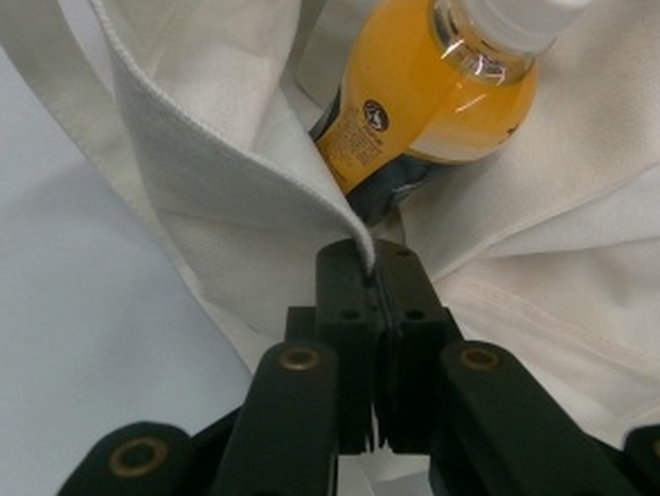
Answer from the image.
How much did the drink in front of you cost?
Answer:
I can't tell its price from what I can see.
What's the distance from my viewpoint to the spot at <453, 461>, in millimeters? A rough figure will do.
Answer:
73 millimetres
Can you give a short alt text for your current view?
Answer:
A black gripper pinches the edge of a pale fabric item with a bottle lying in its folds.
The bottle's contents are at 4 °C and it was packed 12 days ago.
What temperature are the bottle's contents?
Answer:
4 °C.
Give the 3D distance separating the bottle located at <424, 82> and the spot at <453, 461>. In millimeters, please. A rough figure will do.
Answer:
104 millimetres
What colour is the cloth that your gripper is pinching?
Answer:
The cloth is an off-white cream colour.
